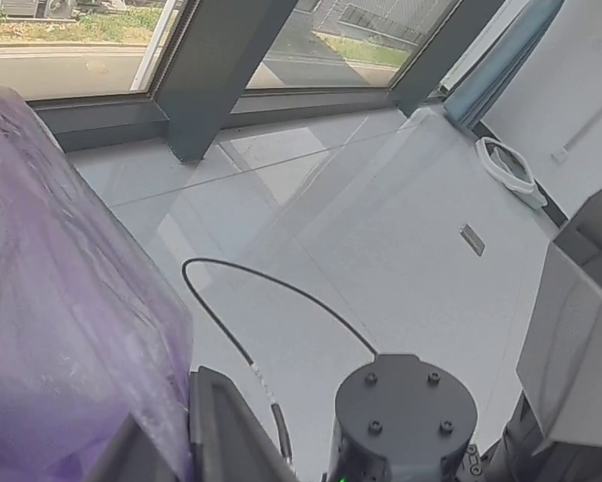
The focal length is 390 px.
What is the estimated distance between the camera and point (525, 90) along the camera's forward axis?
247.3 cm

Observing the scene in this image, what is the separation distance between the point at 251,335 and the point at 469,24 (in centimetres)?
171.5

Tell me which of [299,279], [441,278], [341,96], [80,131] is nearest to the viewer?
[80,131]

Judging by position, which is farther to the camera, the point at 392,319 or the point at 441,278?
the point at 441,278

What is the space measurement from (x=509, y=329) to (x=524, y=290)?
350 millimetres

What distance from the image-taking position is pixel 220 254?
703mm

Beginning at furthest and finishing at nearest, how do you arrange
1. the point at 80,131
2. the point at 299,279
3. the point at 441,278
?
the point at 441,278 > the point at 299,279 > the point at 80,131

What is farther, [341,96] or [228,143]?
[341,96]

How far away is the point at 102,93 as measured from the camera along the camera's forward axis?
2.191 ft

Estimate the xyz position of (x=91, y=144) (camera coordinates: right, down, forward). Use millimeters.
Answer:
(-379, -172, 635)

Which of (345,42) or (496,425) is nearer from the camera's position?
(496,425)

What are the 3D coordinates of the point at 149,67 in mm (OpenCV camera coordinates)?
(-295, -352, 705)

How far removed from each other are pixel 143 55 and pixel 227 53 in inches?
7.35

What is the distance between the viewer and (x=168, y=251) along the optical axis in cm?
63.5

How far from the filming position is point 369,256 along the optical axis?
3.258 feet

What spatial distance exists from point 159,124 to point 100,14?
0.863 feet

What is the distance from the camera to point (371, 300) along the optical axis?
895 mm

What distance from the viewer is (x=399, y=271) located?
3.403ft

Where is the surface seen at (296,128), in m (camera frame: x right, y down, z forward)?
(-0.006, -0.334, 1.171)

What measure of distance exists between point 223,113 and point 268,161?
0.26m

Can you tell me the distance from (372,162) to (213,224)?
77.3 cm

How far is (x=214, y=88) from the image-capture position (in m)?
0.67

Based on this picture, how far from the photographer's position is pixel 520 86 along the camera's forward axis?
2474 millimetres
